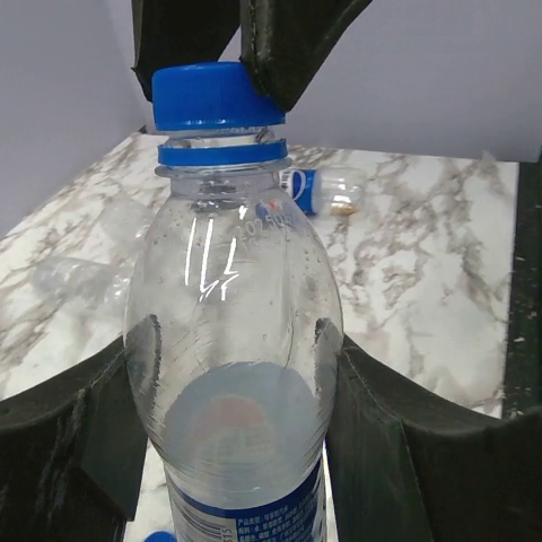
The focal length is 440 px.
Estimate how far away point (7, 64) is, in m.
0.653
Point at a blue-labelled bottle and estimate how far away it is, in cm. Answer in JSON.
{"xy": [234, 322], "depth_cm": 9.3}
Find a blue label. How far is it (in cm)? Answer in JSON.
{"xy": [294, 518], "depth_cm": 11.3}
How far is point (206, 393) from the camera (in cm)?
9.4
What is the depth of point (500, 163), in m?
0.640
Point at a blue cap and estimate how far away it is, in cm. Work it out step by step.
Pixel: (208, 95)
Endpoints: (215, 62), (219, 127)
Apparent size = sqrt((219 - 215)^2 + (127 - 62)^2) = 65 px
True size ≈ 1.2 cm
Distance = focal length * true size / apparent size = 440 * 1.2 / 65 = 8.1 cm
